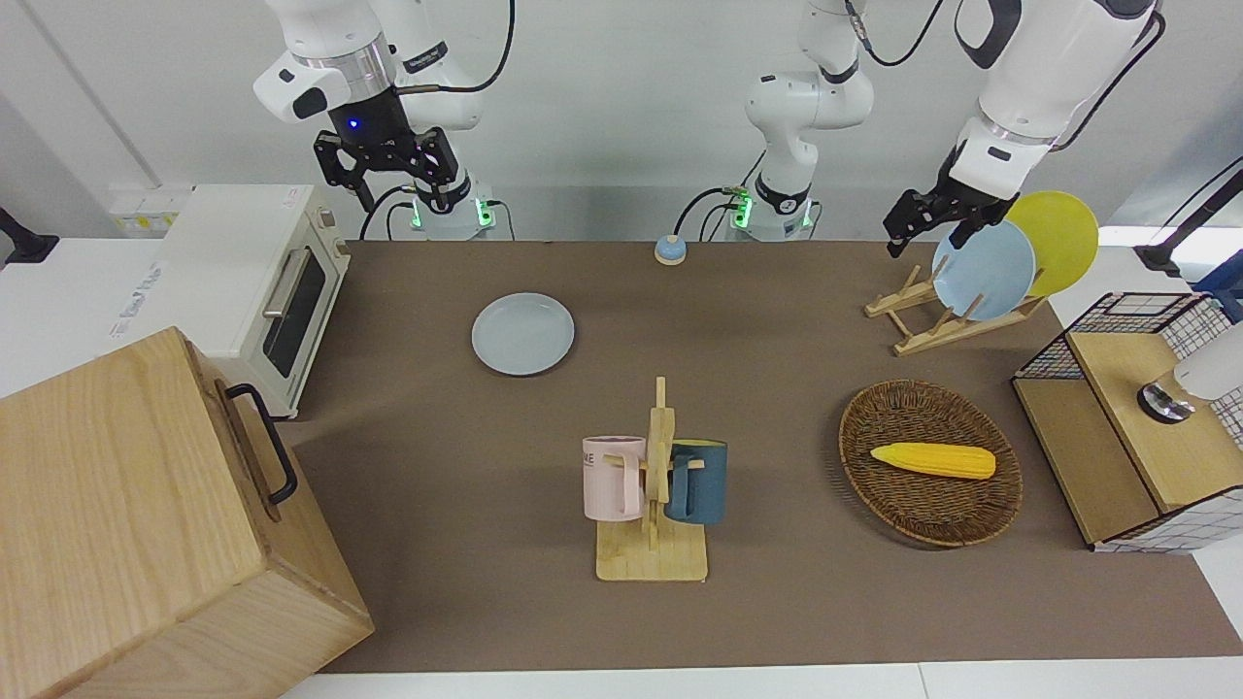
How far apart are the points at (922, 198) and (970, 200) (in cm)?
5.0
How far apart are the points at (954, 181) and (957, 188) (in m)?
0.010
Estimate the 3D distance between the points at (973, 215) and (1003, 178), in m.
0.137
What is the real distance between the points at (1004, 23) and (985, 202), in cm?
18.5
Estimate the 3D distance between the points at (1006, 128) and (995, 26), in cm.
9.6
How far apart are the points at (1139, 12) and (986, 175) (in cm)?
16.0
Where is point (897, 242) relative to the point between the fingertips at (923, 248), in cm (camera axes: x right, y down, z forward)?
-5.2, -0.1, -3.8
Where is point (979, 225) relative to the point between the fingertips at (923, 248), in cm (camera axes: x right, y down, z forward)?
5.2, -2.2, -3.9
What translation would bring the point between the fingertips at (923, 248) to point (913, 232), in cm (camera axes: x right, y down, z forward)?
-4.2, -0.9, -5.9
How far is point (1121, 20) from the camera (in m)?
0.495
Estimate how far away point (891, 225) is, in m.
0.739
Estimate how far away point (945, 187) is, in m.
0.685
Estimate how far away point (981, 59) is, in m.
0.601
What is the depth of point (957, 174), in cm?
60.8
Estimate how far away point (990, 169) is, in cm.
59.4
